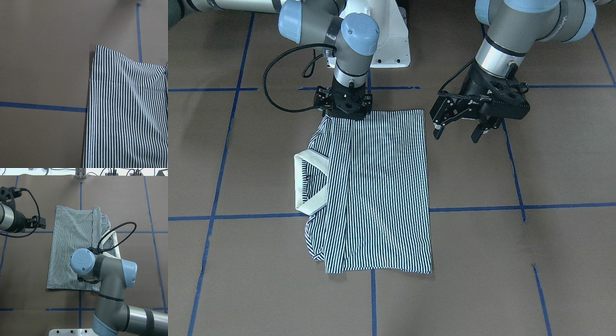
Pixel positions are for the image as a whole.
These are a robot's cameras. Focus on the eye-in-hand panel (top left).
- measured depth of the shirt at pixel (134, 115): 38.6 cm.
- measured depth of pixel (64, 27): 41.8 cm.
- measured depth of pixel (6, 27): 38.2 cm.
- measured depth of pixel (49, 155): 32.5 cm.
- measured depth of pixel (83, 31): 42.9 cm.
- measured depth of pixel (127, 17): 47.8 cm.
